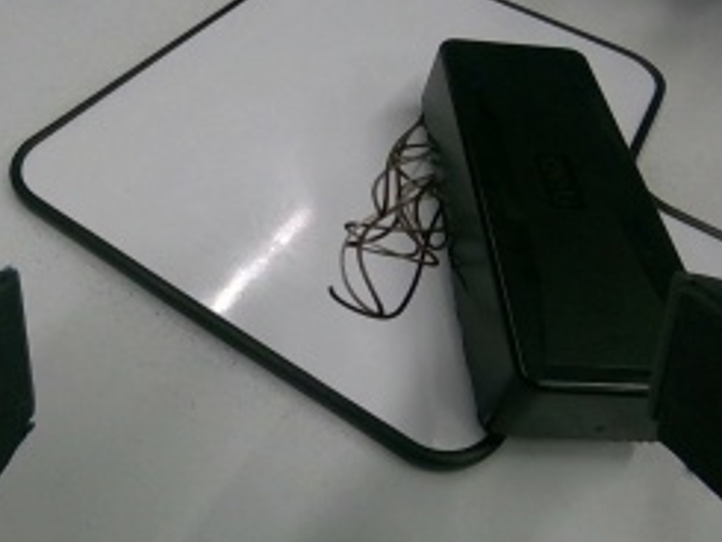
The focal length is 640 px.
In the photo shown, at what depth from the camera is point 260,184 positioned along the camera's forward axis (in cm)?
19.7

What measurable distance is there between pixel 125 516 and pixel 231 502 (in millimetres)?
23

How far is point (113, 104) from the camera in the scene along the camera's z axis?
20.7 centimetres

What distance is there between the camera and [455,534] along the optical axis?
149mm

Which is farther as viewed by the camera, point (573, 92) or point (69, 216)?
point (573, 92)

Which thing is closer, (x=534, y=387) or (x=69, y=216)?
(x=534, y=387)

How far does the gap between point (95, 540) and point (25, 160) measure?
4.59 inches

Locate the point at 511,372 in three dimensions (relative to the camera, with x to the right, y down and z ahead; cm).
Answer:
(3.1, 2.2, 14.2)

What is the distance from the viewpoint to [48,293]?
164 mm

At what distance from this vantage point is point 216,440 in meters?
0.15

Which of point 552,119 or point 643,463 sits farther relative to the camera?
point 552,119

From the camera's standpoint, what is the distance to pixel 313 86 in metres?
0.23

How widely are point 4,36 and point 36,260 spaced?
111mm

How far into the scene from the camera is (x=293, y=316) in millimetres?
170

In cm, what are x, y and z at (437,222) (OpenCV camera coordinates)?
(2.3, -1.5, 20.0)

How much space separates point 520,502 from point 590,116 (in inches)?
4.36

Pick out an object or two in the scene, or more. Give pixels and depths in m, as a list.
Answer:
- scribble (390,231): 0.194 m
- eraser (543,231): 0.163 m

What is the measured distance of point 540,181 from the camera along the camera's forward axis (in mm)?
174
